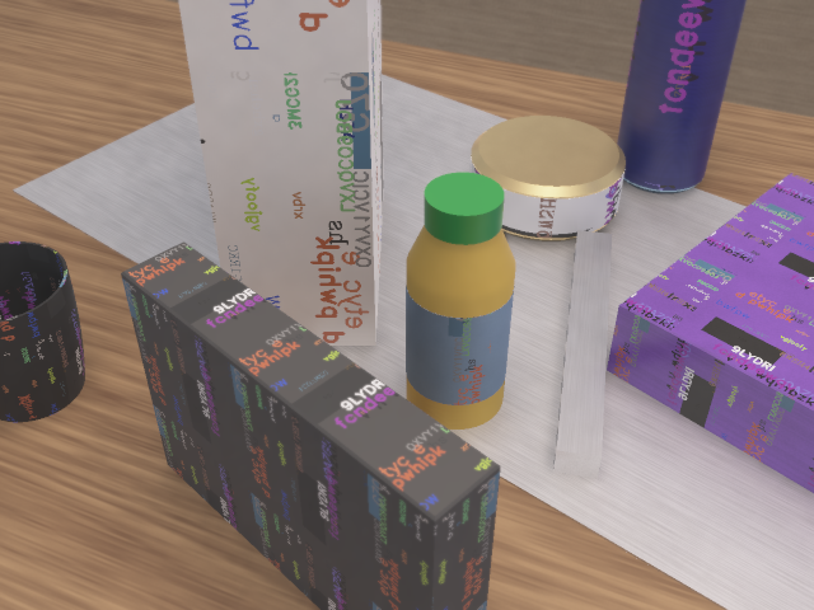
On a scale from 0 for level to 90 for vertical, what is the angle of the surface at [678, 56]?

90 deg.

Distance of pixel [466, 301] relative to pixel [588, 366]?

0.09 m.

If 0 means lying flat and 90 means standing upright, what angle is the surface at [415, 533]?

90 deg.

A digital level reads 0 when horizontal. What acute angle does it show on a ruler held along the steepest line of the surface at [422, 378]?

90 deg.

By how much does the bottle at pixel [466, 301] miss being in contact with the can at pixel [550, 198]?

0.10 m.

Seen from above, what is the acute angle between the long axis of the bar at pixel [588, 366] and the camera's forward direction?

11 deg.

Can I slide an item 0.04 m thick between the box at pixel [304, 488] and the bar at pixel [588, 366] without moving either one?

Yes.

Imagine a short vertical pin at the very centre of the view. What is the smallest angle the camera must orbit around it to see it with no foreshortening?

40 deg.

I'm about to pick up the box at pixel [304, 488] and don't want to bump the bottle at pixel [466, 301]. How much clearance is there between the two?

0.07 m.

